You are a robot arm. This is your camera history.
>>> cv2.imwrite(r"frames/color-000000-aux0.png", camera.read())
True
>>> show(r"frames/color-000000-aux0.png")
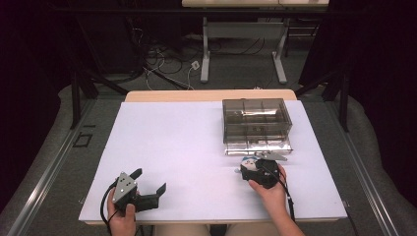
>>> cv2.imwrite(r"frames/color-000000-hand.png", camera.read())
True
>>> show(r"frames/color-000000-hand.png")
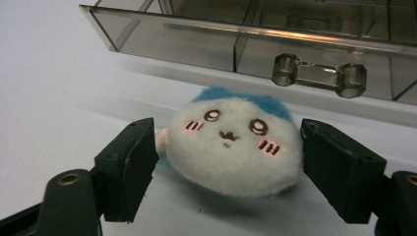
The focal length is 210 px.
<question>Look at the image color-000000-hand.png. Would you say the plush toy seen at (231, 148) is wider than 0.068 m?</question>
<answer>no</answer>
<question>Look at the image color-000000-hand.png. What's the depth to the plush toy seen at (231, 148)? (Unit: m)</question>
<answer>0.088 m</answer>
